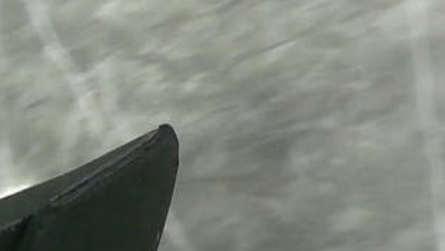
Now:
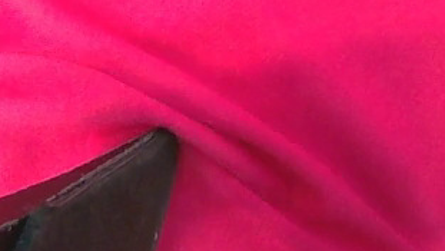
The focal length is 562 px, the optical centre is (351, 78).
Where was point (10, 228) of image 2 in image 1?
on the gripper
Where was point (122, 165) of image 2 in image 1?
on the gripper
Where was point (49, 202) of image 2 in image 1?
on the gripper
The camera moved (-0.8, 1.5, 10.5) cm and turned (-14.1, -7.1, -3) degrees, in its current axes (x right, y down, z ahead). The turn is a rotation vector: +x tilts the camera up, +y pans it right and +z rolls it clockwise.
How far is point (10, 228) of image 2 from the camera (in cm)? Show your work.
Match in image 1: it moves with the camera, so can't triangulate
Depth by eye ≈ 8.2 cm
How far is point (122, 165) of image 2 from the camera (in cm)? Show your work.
Match in image 1: it moves with the camera, so can't triangulate
Depth by eye ≈ 11.8 cm
